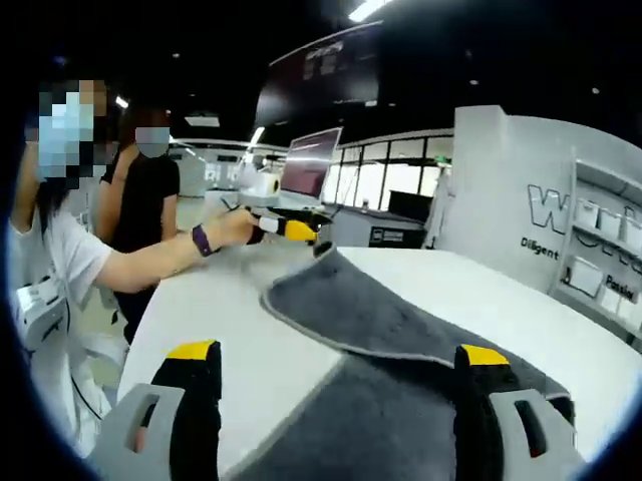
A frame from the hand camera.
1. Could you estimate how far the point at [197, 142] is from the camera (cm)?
482.4 cm
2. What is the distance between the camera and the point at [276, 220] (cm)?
34.1 cm
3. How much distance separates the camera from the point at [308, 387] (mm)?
179 mm
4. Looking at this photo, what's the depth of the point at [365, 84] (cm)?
42.4 cm
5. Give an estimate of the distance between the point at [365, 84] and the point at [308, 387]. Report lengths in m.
0.627 m
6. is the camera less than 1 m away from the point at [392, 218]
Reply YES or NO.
NO
